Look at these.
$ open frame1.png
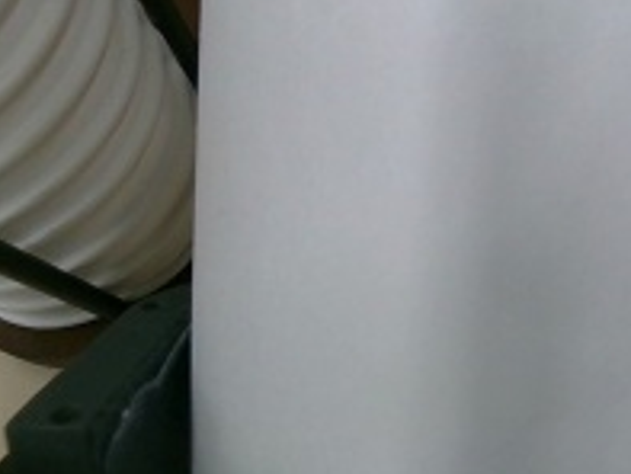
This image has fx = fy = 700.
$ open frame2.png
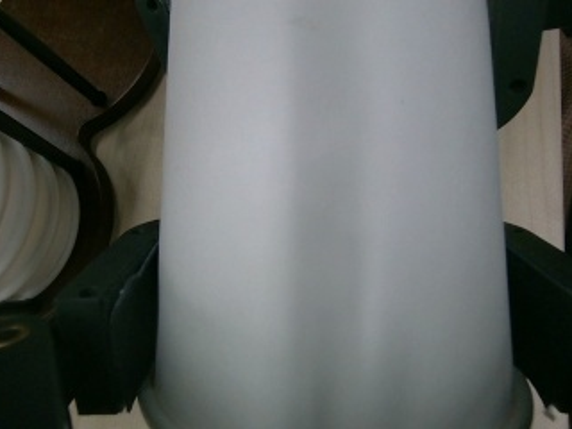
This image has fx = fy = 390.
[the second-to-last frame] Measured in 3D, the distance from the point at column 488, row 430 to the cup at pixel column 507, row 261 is 14 mm.
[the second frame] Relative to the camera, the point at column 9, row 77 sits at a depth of 203 mm.
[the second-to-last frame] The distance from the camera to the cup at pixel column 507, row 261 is 54 mm.
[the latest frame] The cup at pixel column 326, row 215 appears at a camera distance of 56 mm.
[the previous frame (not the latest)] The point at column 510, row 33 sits 53 mm from the camera.
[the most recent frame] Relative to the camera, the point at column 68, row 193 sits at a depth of 174 mm.
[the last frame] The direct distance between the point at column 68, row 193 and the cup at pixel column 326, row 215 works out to 158 mm.
